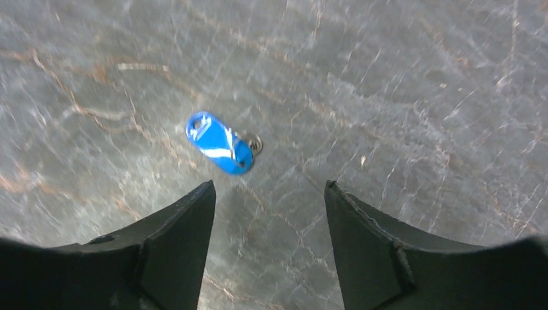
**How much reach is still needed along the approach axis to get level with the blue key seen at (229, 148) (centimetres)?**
3.2

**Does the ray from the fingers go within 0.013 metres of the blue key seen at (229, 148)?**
no

